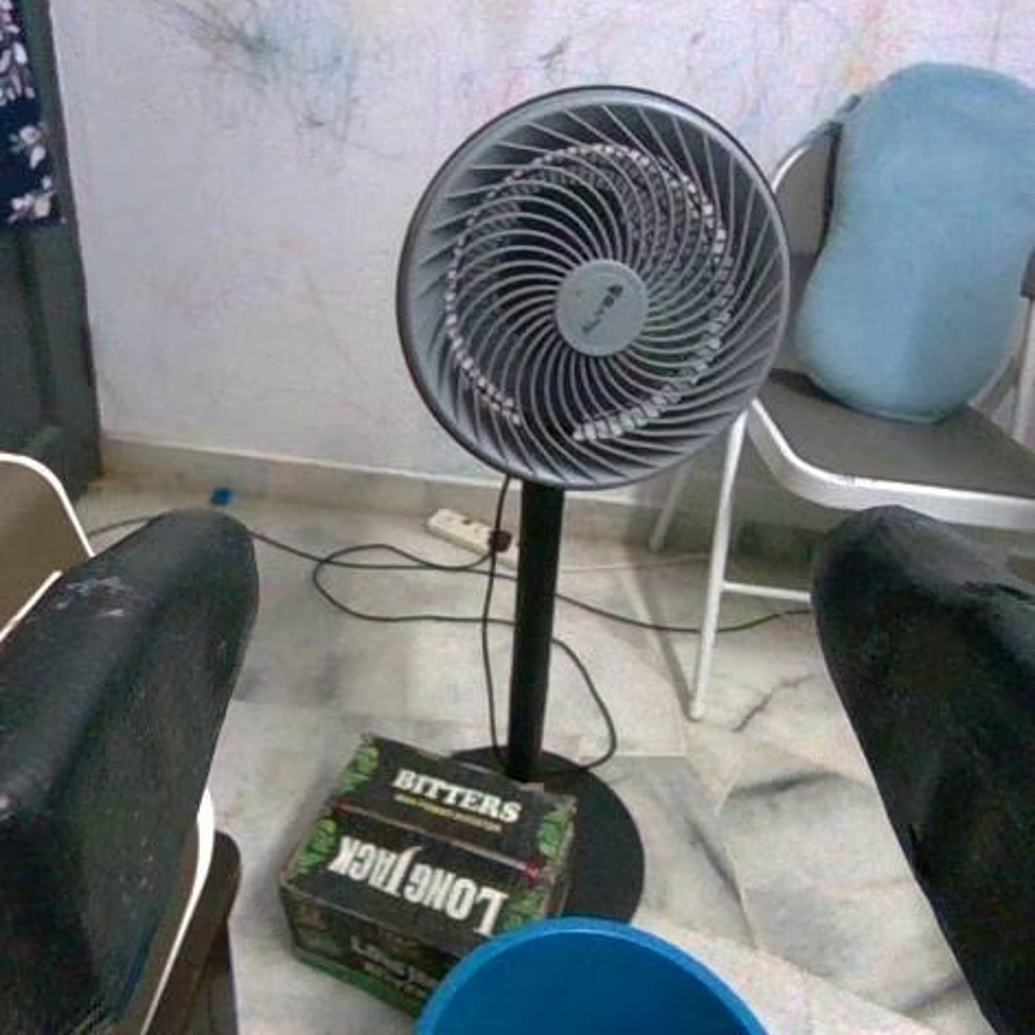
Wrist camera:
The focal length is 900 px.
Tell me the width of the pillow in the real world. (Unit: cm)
25.2
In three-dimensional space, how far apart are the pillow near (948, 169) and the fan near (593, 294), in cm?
79.6
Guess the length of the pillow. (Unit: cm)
44.0
